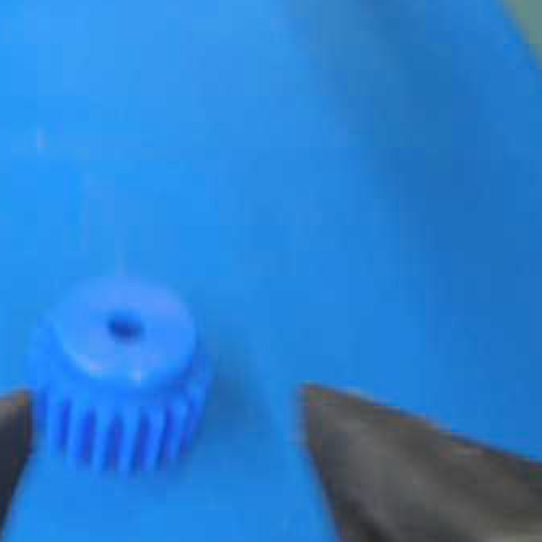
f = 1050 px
gripper aperture needed for the gear? Tell me briefly.
Looks like 2.5 inches.
